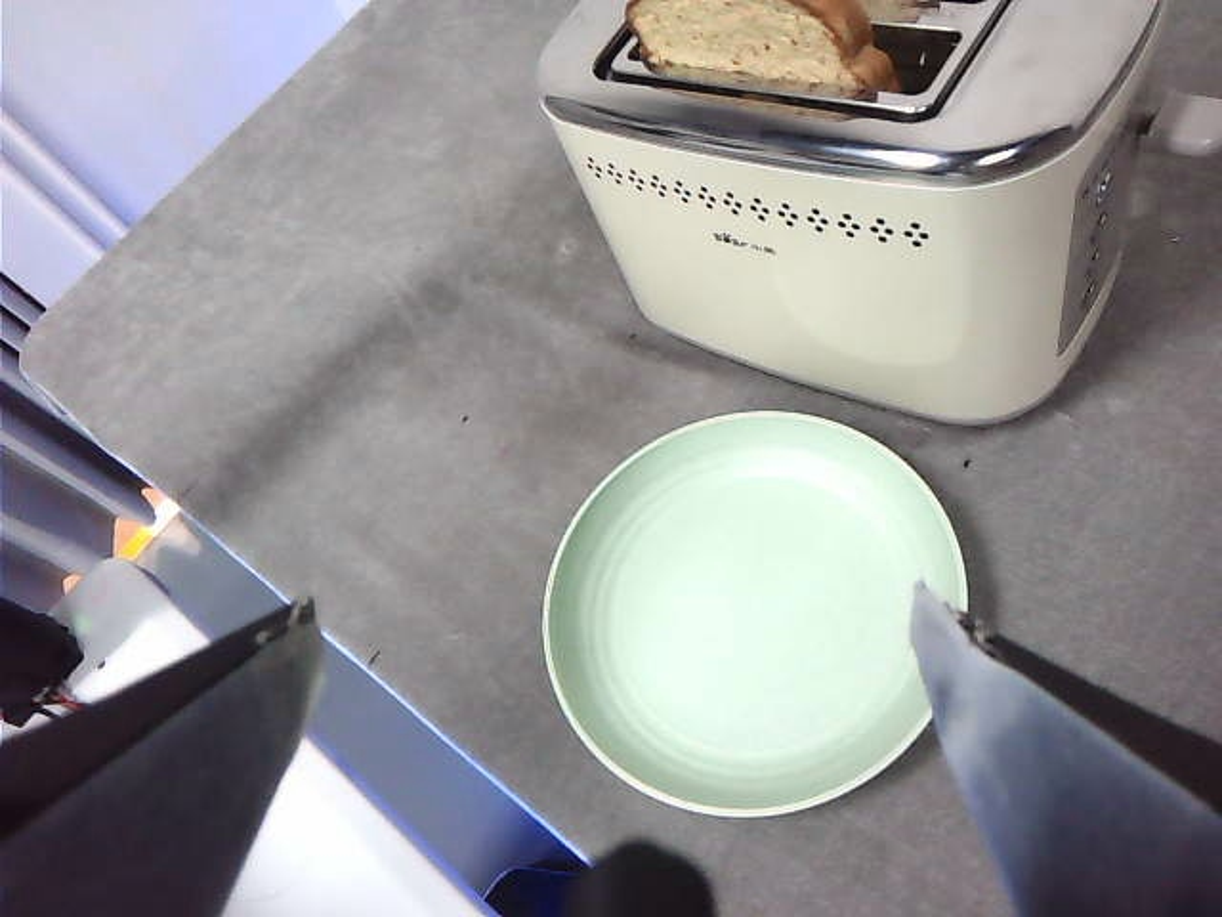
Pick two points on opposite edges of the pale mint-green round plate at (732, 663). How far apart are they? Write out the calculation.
Actual span: about 19.8 cm
Edges: (687, 806), (814, 418)
Apparent span = sqrt((814 - 687)^2 + (806 - 418)^2) = 408 px
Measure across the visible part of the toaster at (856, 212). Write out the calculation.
Actual span: about 24.4 cm
Edges: (592, 212), (1127, 212)
Apparent span = 1127 - 592 = 535 px
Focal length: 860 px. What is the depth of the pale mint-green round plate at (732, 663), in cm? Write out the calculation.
Distance from the camera = focal length * actual span / apparent span = 860 * 19.8 / 408 = 41.7 cm
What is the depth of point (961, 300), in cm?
34.8
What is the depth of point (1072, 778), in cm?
9.7
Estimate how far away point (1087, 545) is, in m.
0.389
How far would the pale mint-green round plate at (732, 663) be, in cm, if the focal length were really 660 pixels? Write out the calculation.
Distance from the camera = focal length * actual span / apparent span = 660 * 19.8 / 408 = 32.0 cm
